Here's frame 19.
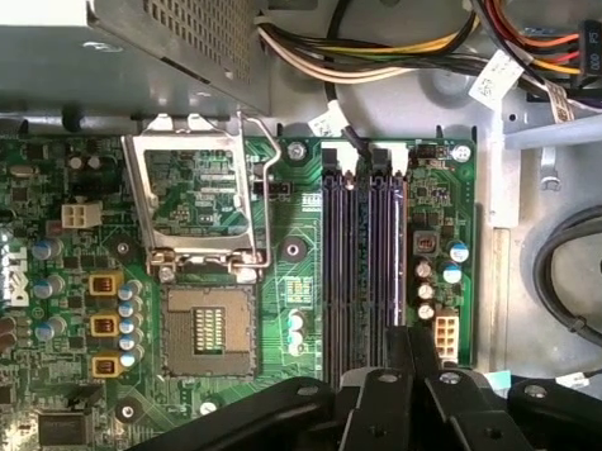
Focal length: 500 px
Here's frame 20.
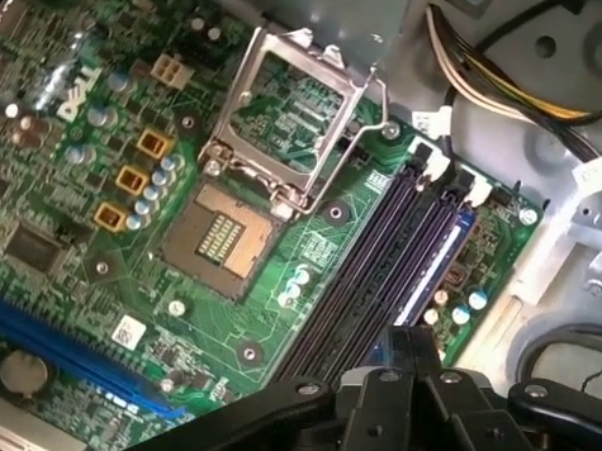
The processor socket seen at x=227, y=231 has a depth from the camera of 22.1 centimeters.
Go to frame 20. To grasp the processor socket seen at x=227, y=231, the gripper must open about 4.1 centimeters.
